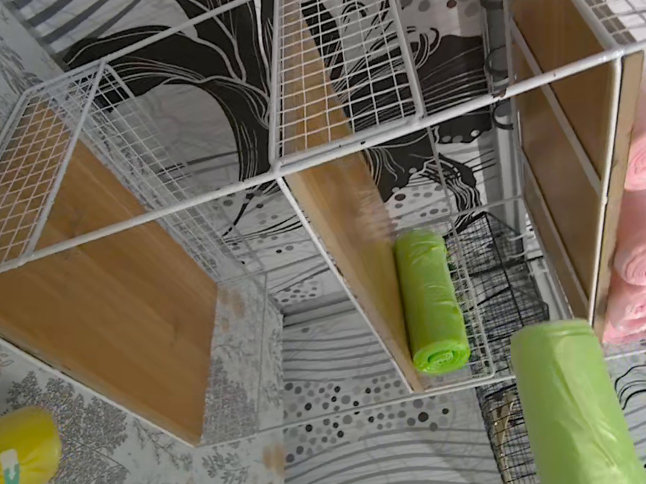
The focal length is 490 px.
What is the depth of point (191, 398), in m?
0.518
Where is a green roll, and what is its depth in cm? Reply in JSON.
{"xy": [440, 345], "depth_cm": 42.3}
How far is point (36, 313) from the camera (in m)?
0.363
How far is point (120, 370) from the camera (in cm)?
43.3
